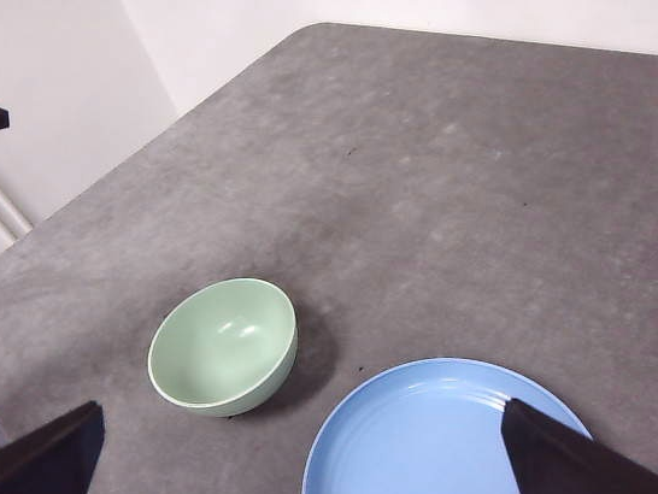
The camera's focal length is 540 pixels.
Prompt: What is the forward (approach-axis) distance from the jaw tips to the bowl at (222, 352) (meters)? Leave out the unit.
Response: 0.366

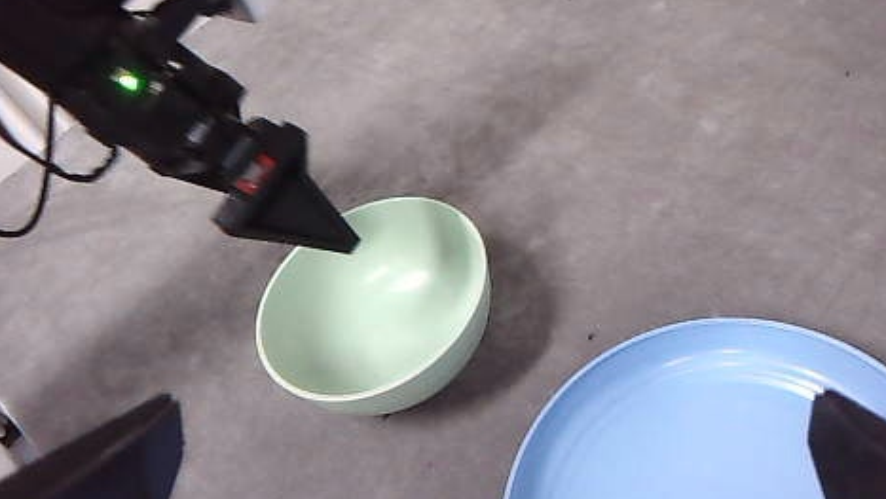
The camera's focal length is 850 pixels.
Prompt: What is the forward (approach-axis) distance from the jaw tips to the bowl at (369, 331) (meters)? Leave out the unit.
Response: 0.356

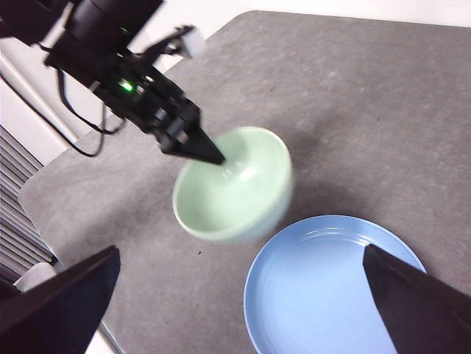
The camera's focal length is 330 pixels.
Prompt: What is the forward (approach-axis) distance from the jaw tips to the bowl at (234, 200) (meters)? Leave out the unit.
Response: 0.281

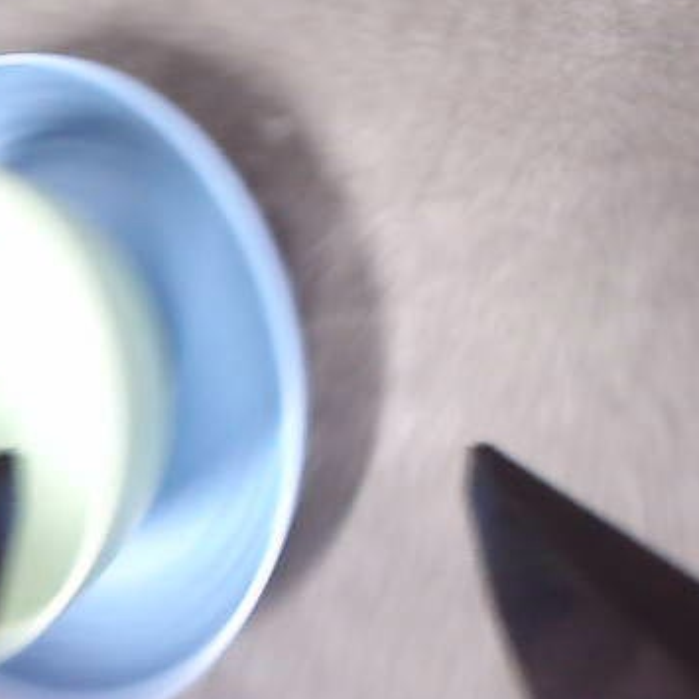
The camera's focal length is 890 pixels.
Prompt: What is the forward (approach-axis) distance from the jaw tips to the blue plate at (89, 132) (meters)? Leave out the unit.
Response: 0.167

